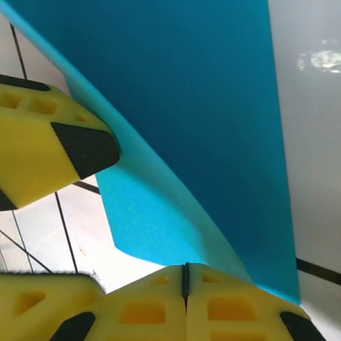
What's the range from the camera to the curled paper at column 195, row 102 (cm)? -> Maybe 8.7 cm.
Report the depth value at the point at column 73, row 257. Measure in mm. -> Depth: 203 mm.
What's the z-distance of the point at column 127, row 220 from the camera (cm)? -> About 13.7 cm.
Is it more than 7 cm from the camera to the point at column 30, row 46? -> yes
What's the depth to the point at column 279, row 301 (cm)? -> About 6.5 cm from the camera.
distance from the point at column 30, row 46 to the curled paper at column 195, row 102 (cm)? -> Roughly 10.4 cm in a straight line.
